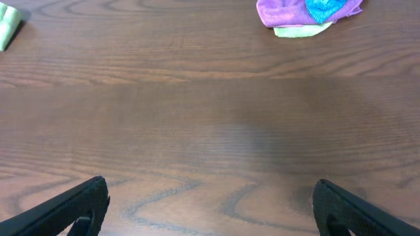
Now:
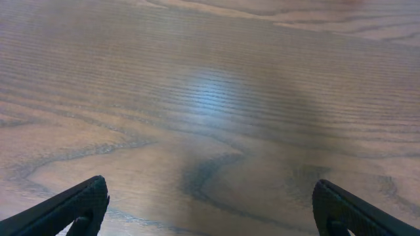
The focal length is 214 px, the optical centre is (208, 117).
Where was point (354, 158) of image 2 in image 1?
[335, 176]
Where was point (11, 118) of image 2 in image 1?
[114, 179]
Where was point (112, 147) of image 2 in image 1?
[176, 190]
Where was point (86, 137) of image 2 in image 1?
[159, 186]
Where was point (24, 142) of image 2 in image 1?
[125, 193]
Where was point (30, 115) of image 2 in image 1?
[124, 176]
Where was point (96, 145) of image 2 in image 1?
[166, 190]
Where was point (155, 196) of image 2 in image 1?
[206, 218]
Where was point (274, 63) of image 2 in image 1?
[272, 112]
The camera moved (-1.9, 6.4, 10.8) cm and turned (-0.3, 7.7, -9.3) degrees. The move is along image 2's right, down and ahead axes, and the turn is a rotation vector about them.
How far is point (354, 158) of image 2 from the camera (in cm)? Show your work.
Same point in image 1: (335, 176)
Lens distortion: small
Without the rotation = (335, 176) rotated by (0.3, -7.7, 9.3) degrees = (289, 187)
Disparity in x = 289 − 354 = -65 px
Pixels from centre = 289 − 208 = 81 px
Depth = (focal length × move right − pixels from centre × move ahead) ÷ disparity = (214 × (-1.9) − 81 × 10.8) ÷ (-65) = (-406.6 − 874.8) ÷ (-65) = -1281.4 ÷ (-65) = 19.7 cm
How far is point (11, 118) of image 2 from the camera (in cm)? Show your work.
Same point in image 1: (114, 179)
Lens distortion: small
Without the rotation = (114, 179) rotated by (0.3, -7.7, 9.3) degrees = (68, 163)
Disparity in x = 68 − 11 = 57 px
Pixels from centre = 68 − 208 = -140 px
Depth = (focal length × move right − pixels from centre × move ahead) ÷ disparity = (214 × (-1.9) − (-140) × 10.8) ÷ 57 = (-406.6 − (-1512)) ÷ 57 = 1105.4 ÷ 57 = 19.4 cm
